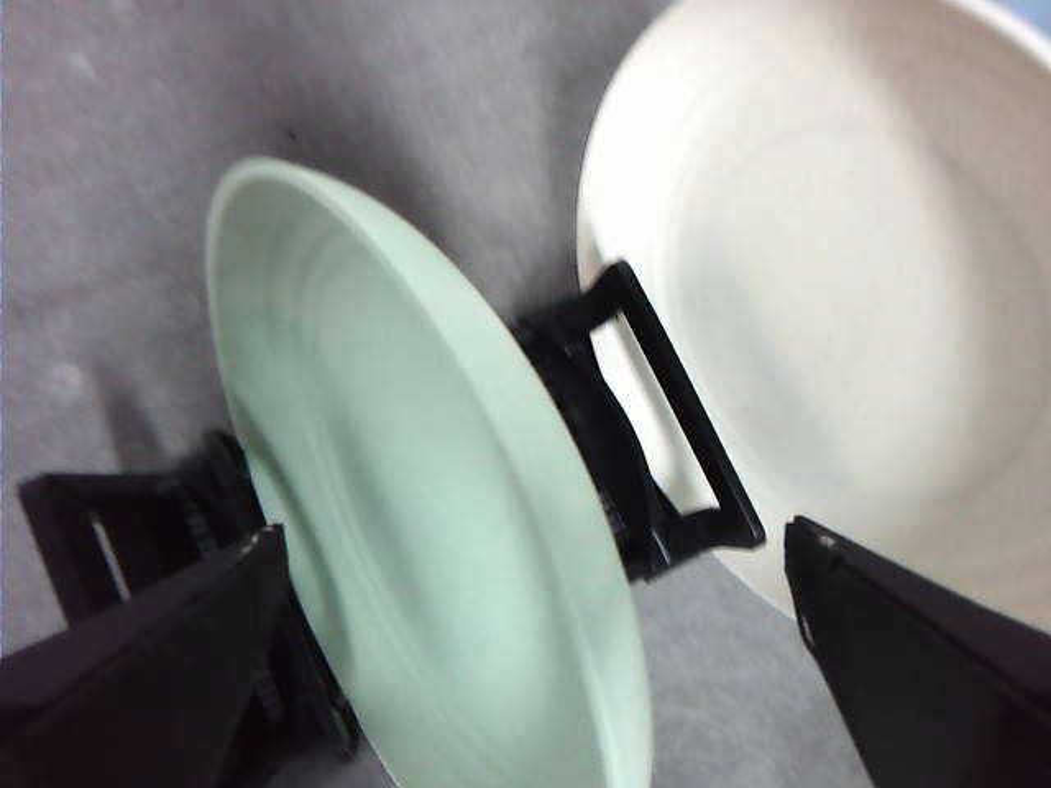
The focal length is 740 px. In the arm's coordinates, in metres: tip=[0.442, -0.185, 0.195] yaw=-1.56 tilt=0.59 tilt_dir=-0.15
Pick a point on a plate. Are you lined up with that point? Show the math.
Plate: at (429, 524)
Going straight down, the gripper lands at: (537, 545)
Gap right in the picture ≈ -0.023 m
Gap up in the picture ≈ 0.008 m
Picture right, in the arm's axes = (cos(yaw), sin(yaw)) = (cos(-1.56), sin(-1.56)) = (0.011, -1.000)
Picture up, in the arm's axes = (-sin(yaw), cos(yaw)) = (1.000, 0.011)
Move = gap right * picture right + gap up * picture up = -0.023 * (0.011, -1.000) + 0.008 * (1.000, 0.011) = (0.008, 0.023) m
Target = tip + move = (0.442, -0.185) + (0.008, 0.023) = (0.450, -0.162) m
Distance to move = sqrt(0.008^2 + 0.023^2) = 0.024 m
Lined up (within 0.02 m)? 0.024 >= 0.02, so no
